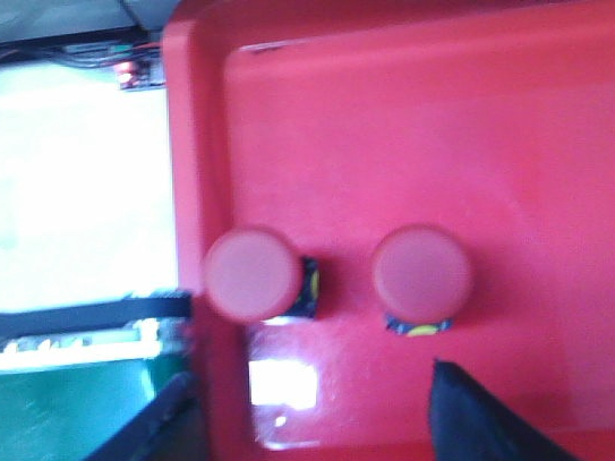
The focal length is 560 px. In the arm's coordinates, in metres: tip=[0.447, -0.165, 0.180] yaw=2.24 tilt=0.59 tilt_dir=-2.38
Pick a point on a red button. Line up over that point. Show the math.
Red button: at (420, 266)
Going straight down, the gripper lands at: (342, 397)
Gap right in the image ≈ 0.032 m
Gap up in the image ≈ 0.046 m
Image right, in the arm's axes = (cos(yaw), sin(yaw)) = (cos(2.24), sin(2.24)) = (-0.620, 0.784)
Image up, in the arm's axes = (-sin(yaw), cos(yaw)) = (-0.784, -0.620)
Move = gap right × image right + gap up × image up = 0.032 × (-0.620, 0.784) + 0.046 × (-0.784, -0.620) = (-0.056, -0.003) m
Target = tip + move = (0.447, -0.165) + (-0.056, -0.003) = (0.391, -0.168) m
Length of the move = √((-0.056)² + (-0.003)²) = 0.056 m
Already lined up (within 0.02 m)? 0.056 ≥ 0.02, so no
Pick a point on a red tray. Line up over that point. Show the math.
Red tray: at (334, 124)
Going straight down, the gripper lands at: (342, 397)
Gap right in the image ≈ 0.000 m
Gap up in the image ≈ 0.142 m
Image right, in the arm's axes = (cos(yaw), sin(yaw)) = (cos(2.24), sin(2.24)) = (-0.620, 0.784)
Image up, in the arm's axes = (-sin(yaw), cos(yaw)) = (-0.784, -0.620)
Move = gap right × image right + gap up × image up = 0.000 × (-0.620, 0.784) + 0.142 × (-0.784, -0.620) = (-0.111, -0.088) m
Target = tip + move = (0.447, -0.165) + (-0.111, -0.088) = (0.336, -0.253) m
Length of the move = √((-0.111)² + (-0.088)²) = 0.142 m
Already lined up (within 0.02 m)? 0.142 ≥ 0.02, so no
